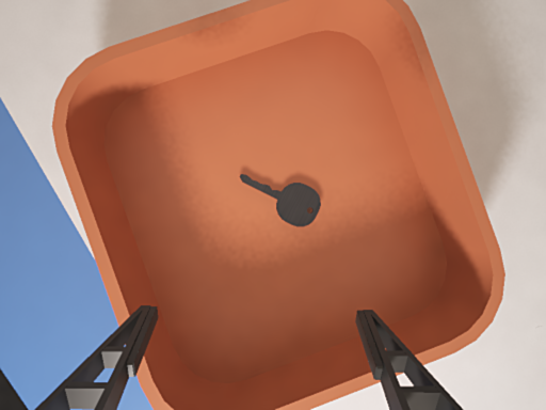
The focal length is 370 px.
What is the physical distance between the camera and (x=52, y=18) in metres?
0.240

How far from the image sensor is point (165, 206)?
238mm

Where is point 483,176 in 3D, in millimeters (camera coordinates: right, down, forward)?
(142, -19, 251)

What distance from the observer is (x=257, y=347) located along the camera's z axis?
0.239 m

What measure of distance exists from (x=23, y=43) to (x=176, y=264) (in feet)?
0.564

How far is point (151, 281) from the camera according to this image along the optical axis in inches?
9.31

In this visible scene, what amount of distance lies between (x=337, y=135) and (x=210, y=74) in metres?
0.091

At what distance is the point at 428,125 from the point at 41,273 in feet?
0.832

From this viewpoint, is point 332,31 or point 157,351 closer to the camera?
point 157,351

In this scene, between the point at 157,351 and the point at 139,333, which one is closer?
the point at 139,333

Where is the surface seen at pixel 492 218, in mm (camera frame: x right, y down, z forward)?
(148, 9, 251)

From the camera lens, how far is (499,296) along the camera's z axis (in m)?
0.198

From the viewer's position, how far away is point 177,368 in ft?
0.736

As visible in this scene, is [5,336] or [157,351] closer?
[157,351]

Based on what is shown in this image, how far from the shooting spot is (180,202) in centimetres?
23.8

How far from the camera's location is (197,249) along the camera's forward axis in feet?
0.782

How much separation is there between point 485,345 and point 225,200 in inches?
7.80
